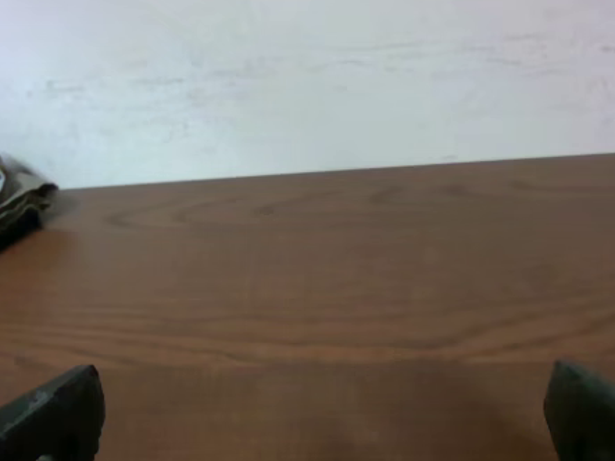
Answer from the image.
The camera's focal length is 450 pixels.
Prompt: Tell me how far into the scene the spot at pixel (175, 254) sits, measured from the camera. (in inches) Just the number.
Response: 18.8

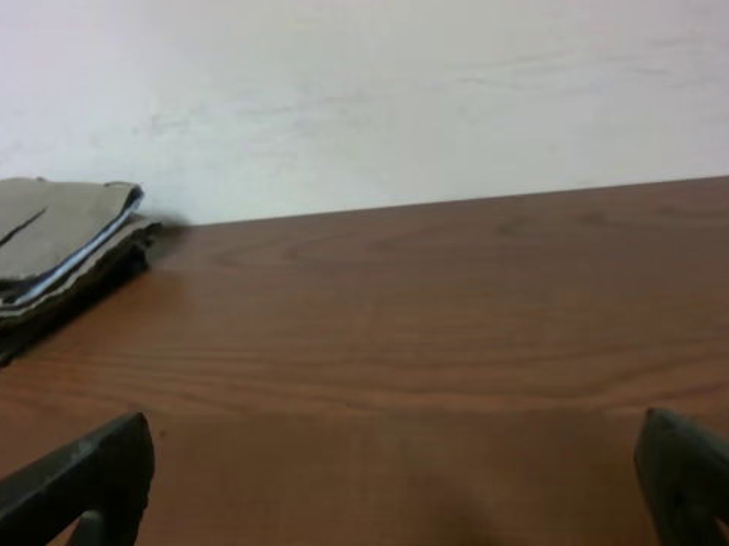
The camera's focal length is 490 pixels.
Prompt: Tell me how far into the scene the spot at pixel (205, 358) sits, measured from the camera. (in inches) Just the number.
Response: 16.6

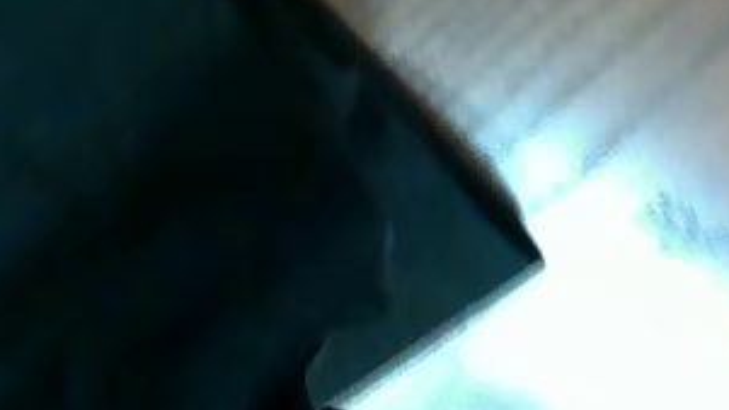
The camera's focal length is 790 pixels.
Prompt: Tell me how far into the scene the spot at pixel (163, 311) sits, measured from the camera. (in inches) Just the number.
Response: 7.4

